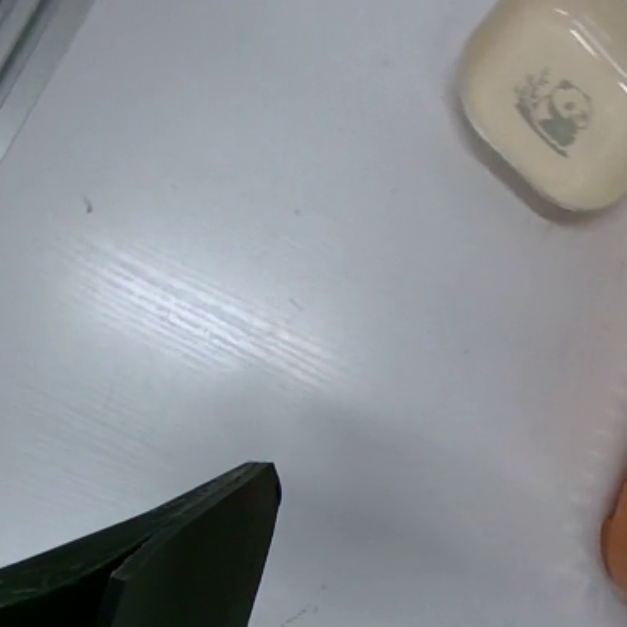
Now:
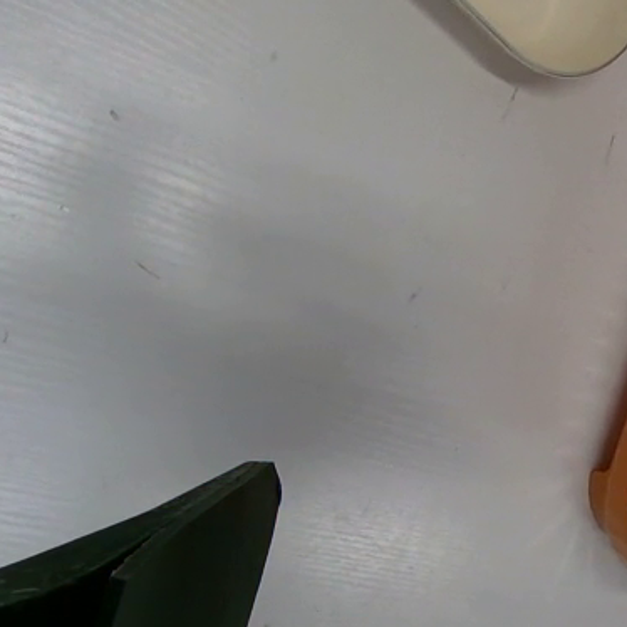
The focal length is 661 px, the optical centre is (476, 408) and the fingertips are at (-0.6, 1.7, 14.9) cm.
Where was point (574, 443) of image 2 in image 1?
[587, 492]
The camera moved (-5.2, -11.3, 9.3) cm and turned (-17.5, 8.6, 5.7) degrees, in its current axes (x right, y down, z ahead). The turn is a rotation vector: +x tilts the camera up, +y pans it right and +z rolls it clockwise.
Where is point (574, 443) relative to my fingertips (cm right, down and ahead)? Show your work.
Match in image 1: (587, 492)
Lens distortion: small
Corrected for the turn = (587, 492) rotated by (17.5, -8.6, -5.7) degrees = (484, 282)
Shift in y = 282 - 443 = -161 px
Pixels from centre = 282 - 408 = -126 px
Depth = (focal length * move down - pixels from centre * move ahead) / shift = (661 * (-11.3) - (-126) * 9.3) / (-161) = (-7469.3 - (-1171.8)) / (-161) = -6297.5 / (-161) = 39.1 cm
Right of the camera = (x - centre x) * depth / focal length = (574 - 476) * 39.1 / 661 = 5.8 cm
Down from the camera = (y - centre y) * depth / focal length = (443 - 408) * 39.1 / 661 = 2.1 cm
From the fingertips = (right, down, depth) - fingertips = (5.8, 2.1, 39.1) - (-0.6, 1.7, 14.9) = (6.4, 0.4, 24.2) cm
Would closing now pinch that exact spot? no
